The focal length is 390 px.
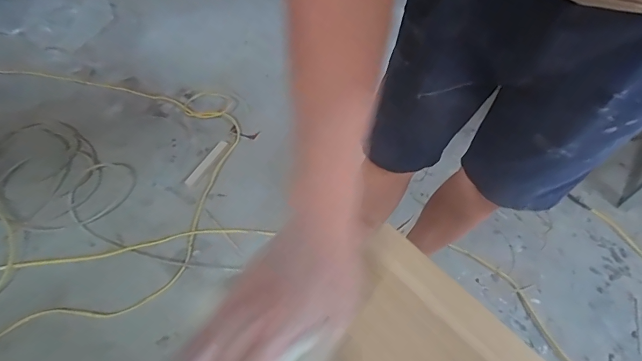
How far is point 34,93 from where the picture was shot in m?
1.46

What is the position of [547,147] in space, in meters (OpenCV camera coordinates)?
(0.319, -0.046, 0.552)

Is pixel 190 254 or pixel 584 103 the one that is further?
pixel 190 254

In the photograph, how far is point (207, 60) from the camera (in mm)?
1660

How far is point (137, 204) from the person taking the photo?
1180mm

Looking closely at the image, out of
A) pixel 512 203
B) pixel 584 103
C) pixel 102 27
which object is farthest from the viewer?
pixel 102 27

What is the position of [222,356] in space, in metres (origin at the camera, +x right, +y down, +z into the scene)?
(-0.075, 0.134, 0.296)

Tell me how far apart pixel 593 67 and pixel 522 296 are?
84.0 centimetres

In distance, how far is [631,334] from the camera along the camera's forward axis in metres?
1.06

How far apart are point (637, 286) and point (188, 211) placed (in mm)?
1338

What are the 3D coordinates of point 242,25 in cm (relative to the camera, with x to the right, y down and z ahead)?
(-36.7, -72.3, 182.1)

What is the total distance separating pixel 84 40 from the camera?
1.63 meters

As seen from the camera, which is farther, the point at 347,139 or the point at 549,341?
the point at 549,341

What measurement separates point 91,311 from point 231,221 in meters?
0.42

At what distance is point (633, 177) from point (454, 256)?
2.560 feet

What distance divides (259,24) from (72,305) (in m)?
1.40

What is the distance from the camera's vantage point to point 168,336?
3.148ft

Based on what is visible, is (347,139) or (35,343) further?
(35,343)

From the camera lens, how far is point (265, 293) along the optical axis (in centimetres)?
30.2

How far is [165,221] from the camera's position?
115.1 cm

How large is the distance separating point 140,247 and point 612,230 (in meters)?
1.45

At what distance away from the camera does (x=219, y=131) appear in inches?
55.00

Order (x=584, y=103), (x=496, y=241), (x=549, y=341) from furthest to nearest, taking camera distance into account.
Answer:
(x=496, y=241), (x=549, y=341), (x=584, y=103)
